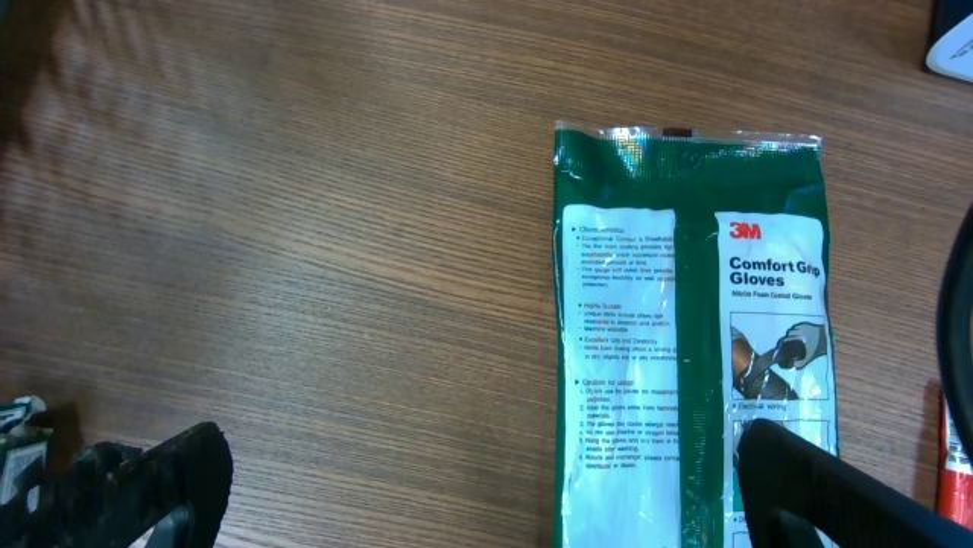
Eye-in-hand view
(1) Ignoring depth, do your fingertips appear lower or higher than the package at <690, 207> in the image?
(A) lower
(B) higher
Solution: A
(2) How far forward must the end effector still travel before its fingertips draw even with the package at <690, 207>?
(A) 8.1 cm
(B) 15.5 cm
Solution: B
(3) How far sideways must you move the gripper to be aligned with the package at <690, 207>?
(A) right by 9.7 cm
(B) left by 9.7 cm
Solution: A
